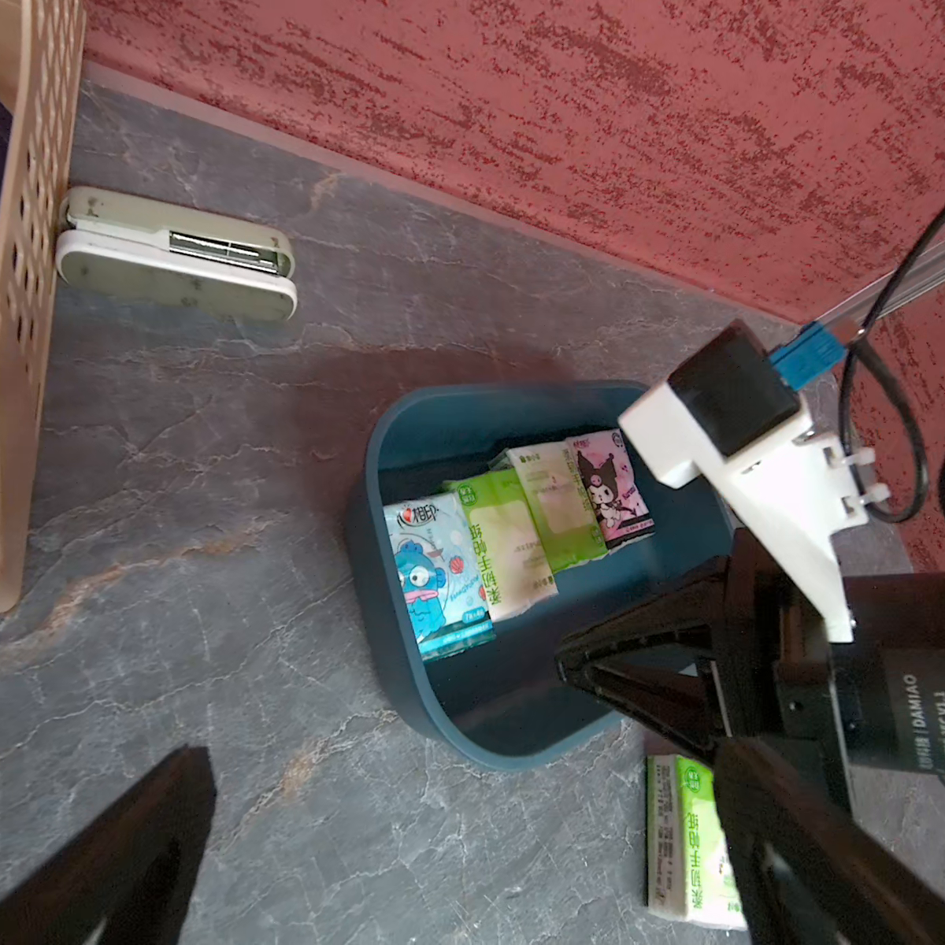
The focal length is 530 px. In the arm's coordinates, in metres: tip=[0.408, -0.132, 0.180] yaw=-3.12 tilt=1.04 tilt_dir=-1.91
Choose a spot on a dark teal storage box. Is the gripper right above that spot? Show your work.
Dark teal storage box: pixel (490, 700)
Spot straight below the gripper: (263, 765)
Error right in the image ≈ 0.111 m
Error up in the image ≈ 0.029 m
Image right, in the arm's axes = (cos(yaw), sin(yaw)) = (cos(-3.12), sin(-3.12)) = (-1.000, -0.022)
Image up, in the arm's axes = (-sin(yaw), cos(yaw)) = (0.022, -1.000)
Move = error right · image right + error up · image up = 0.111 · (-1.000, -0.022) + 0.029 · (0.022, -1.000) = (-0.110, -0.031) m
Goal = tip + move = (0.408, -0.132) + (-0.110, -0.031) = (0.298, -0.163) m
Length of the move = √((-0.110)² + (-0.031)²) = 0.114 m
Lined up (within 0.02 m)? 0.114 ≥ 0.02, so no
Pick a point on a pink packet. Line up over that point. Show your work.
Pink packet: pixel (605, 470)
Spot straight below the gripper: (263, 765)
Error right in the image ≈ 0.186 m
Error up in the image ≈ 0.161 m
Image right, in the arm's axes = (cos(yaw), sin(yaw)) = (cos(-3.12), sin(-3.12)) = (-1.000, -0.022)
Image up, in the arm's axes = (-sin(yaw), cos(yaw)) = (0.022, -1.000)
Move = error right · image right + error up · image up = 0.186 · (-1.000, -0.022) + 0.161 · (0.022, -1.000) = (-0.182, -0.165) m
Goal = tip + move = (0.408, -0.132) + (-0.182, -0.165) = (0.226, -0.297) m
Length of the move = √((-0.182)² + (-0.165)²) = 0.246 m
Lined up before moving (within 0.02 m)? 0.246 ≥ 0.02, so no
